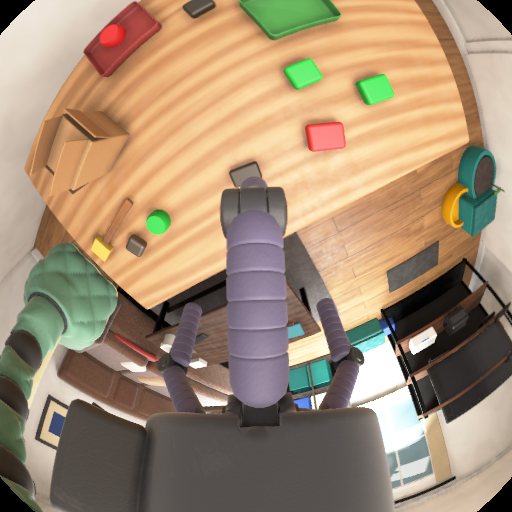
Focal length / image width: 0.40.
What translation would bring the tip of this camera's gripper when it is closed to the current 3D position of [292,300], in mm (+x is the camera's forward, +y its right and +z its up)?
(1049, 216, -251)

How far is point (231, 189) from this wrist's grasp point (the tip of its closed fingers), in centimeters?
8.8

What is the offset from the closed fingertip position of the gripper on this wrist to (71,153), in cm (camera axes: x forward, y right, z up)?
(6.4, -29.0, 17.4)

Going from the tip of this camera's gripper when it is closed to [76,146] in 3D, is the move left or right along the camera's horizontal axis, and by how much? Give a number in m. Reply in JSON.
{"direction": "left", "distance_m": 0.280}

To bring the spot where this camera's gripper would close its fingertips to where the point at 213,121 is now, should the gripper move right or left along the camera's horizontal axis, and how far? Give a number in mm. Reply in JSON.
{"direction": "left", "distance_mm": 82}

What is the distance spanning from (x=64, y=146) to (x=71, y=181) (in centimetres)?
9.3

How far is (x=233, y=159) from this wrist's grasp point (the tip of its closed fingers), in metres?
0.318

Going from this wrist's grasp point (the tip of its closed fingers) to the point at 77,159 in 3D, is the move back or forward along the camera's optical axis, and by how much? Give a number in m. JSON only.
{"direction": "forward", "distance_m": 0.088}

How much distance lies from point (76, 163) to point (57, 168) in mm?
42

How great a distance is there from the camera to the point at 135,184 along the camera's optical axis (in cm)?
38.8

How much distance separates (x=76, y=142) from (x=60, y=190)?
0.100 metres

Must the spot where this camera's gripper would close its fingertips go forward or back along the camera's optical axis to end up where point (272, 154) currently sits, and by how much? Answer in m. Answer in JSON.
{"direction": "forward", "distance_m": 0.234}

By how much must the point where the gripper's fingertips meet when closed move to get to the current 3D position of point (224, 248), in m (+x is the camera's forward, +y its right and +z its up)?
(0.361, -0.078, 0.032)

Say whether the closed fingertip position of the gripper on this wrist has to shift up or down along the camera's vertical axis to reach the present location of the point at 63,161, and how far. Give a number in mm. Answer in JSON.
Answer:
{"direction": "up", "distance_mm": 161}

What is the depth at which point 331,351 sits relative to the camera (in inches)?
4.42

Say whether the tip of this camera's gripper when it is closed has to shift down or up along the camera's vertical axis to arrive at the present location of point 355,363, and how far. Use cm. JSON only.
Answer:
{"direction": "down", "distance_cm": 5.0}

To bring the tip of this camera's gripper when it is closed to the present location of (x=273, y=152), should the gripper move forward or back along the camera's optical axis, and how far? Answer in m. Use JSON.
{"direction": "forward", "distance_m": 0.232}

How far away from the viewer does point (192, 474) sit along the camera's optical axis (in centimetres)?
2.2

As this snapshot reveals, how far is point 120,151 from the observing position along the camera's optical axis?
34.0 cm

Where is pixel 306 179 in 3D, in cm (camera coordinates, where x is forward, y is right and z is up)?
(39.6, 10.5, 15.9)
